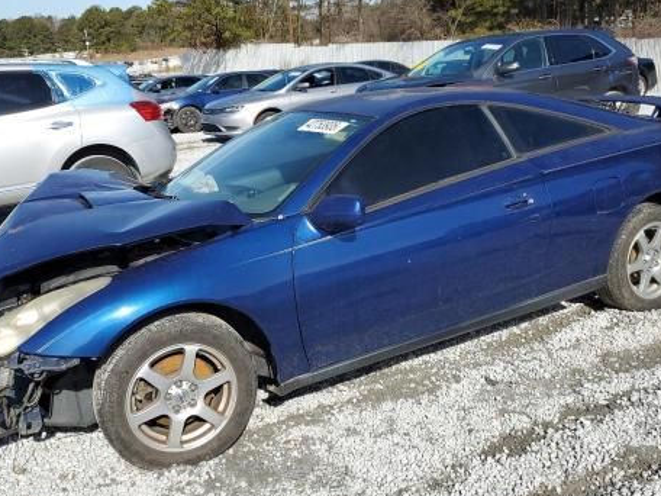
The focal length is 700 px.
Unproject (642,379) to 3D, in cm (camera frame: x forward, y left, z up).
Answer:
(360, -160, -67)

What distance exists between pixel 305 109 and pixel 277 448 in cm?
198

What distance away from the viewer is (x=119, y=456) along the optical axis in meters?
3.11

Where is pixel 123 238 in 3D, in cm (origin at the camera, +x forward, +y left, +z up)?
(293, 86, 4)

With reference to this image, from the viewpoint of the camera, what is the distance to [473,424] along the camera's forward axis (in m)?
3.28

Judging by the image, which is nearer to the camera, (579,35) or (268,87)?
(579,35)

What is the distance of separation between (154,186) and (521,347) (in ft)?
7.67

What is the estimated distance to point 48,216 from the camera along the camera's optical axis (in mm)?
3393

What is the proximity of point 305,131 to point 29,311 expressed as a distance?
1.70 meters

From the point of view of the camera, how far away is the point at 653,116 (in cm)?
462

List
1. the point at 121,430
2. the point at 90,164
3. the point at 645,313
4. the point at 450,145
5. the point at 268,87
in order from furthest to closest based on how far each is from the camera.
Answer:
1. the point at 268,87
2. the point at 90,164
3. the point at 645,313
4. the point at 450,145
5. the point at 121,430

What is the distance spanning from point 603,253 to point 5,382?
3.19 m

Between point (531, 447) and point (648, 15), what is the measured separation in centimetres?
3232

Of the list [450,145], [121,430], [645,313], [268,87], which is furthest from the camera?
[268,87]

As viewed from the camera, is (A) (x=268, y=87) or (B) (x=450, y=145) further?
(A) (x=268, y=87)

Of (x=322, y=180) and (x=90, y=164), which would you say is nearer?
(x=322, y=180)

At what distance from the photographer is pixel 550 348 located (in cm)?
400

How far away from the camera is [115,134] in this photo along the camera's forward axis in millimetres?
7161

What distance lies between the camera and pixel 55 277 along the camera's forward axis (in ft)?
10.1

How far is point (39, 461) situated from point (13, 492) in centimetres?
23

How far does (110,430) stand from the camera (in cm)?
288

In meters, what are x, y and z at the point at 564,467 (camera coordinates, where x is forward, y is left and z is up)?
(2.91, -0.97, -0.91)

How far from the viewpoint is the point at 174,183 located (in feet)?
13.6
